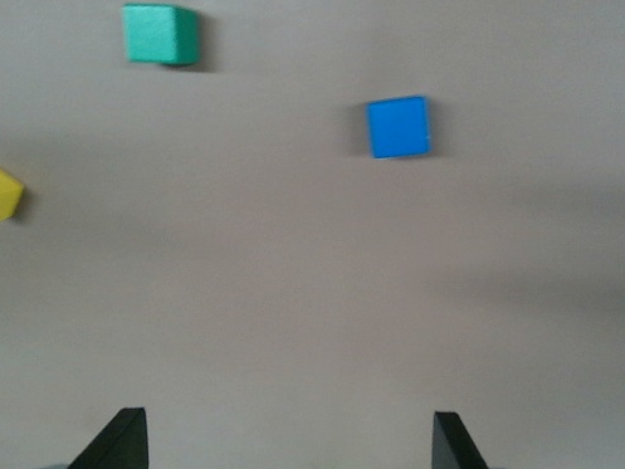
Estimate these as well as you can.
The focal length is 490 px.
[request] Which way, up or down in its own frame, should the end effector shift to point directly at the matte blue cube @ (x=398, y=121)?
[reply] up
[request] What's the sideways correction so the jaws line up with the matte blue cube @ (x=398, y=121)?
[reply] 7.6 centimeters right
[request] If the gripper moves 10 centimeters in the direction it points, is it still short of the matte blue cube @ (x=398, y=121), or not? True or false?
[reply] true
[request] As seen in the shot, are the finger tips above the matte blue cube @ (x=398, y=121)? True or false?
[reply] false
